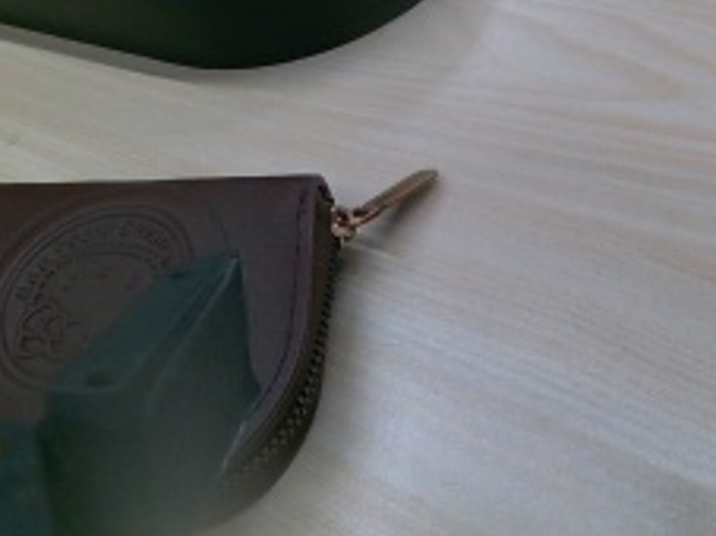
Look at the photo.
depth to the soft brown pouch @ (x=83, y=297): 165 millimeters
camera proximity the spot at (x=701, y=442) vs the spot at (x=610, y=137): the spot at (x=701, y=442)
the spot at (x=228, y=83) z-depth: 238 millimeters
